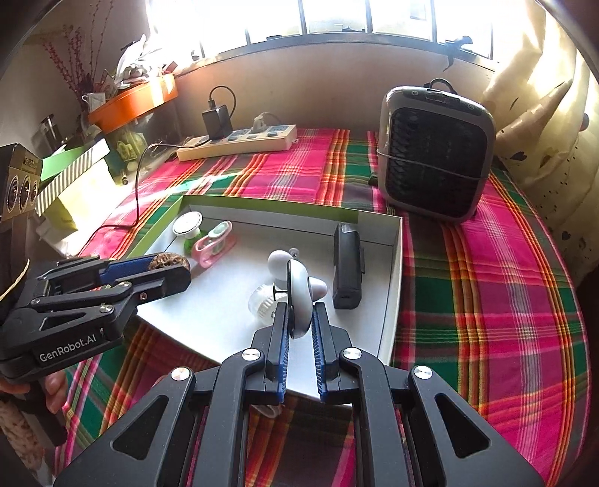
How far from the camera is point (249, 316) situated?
173 millimetres

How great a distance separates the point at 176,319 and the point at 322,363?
156mm

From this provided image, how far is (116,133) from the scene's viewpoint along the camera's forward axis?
16.36 inches

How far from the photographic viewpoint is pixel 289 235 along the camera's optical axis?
0.225 meters

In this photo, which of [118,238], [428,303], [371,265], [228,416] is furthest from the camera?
[118,238]

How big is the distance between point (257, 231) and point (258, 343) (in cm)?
16.2

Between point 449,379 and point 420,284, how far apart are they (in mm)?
83

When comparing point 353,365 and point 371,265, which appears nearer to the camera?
point 353,365

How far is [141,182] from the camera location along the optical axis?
1.348 ft

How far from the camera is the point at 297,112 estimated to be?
18.40 inches

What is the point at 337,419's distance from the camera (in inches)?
4.59

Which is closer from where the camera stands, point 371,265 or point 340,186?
point 371,265

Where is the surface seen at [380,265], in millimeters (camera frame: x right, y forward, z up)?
(70, 189, -12)

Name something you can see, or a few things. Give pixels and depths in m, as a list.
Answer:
- thin round disc (298,300): 0.111 m

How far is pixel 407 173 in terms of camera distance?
0.196 m

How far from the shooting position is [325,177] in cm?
29.6

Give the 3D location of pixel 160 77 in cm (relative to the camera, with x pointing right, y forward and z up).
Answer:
(-34.0, 37.0, 42.9)

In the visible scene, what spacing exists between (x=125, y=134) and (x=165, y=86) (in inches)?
6.26
